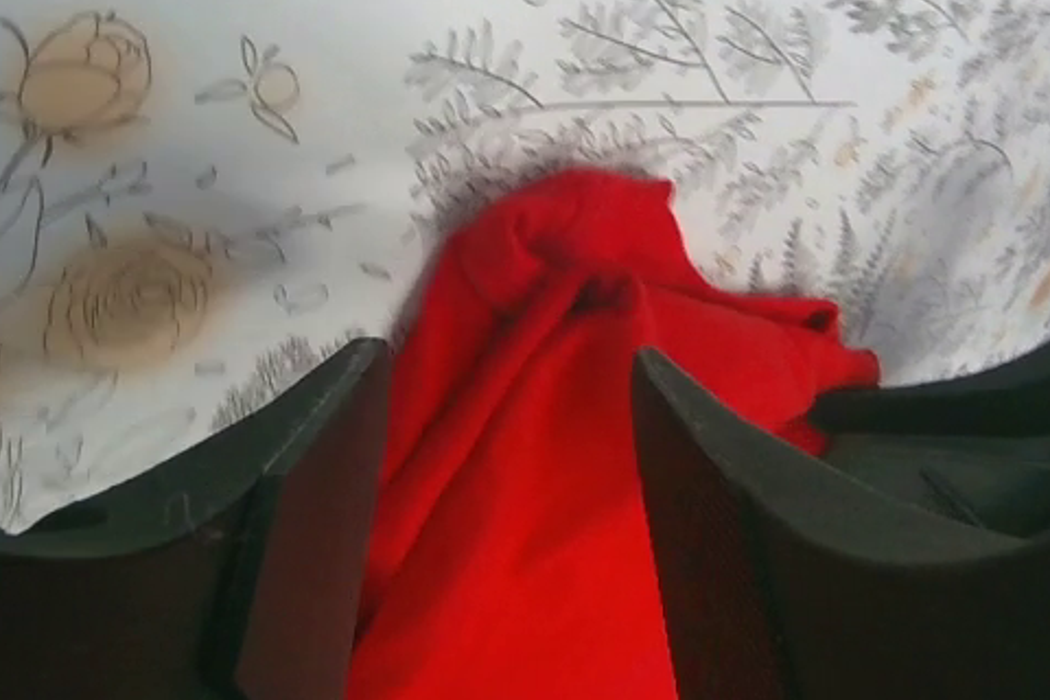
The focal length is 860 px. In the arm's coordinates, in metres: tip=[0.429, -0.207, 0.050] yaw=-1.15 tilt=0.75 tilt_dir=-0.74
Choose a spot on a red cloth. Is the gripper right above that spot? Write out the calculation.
Red cloth: at (510, 652)
Where the gripper would land: (382, 266)
Error right in the image ≈ 0.015 m
Error up in the image ≈ -0.130 m
Image right, in the arm's axes = (cos(yaw), sin(yaw)) = (cos(-1.15), sin(-1.15)) = (0.408, -0.913)
Image up, in the arm's axes = (-sin(yaw), cos(yaw)) = (0.913, 0.408)
Move = error right × image right + error up × image up = 0.015 × (0.408, -0.913) + (-0.130) × (0.913, 0.408) = (-0.113, -0.067) m
Goal = tip + move = (0.429, -0.207) + (-0.113, -0.067) = (0.316, -0.274) m
Distance to move = √((-0.113)² + (-0.067)²) = 0.131 m
Lined up (within 0.02 m)? 0.131 ≥ 0.02, so no
